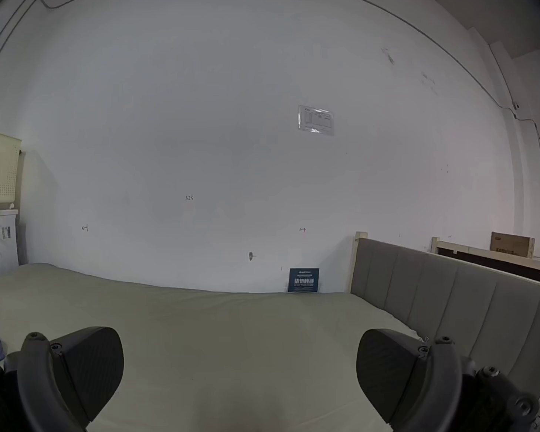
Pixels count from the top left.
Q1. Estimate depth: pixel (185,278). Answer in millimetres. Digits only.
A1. 1003

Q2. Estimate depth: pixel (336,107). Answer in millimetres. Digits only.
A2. 1167

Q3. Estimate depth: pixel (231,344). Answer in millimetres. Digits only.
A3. 545

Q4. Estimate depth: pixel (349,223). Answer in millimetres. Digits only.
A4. 1197

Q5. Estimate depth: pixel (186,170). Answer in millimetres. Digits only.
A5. 997

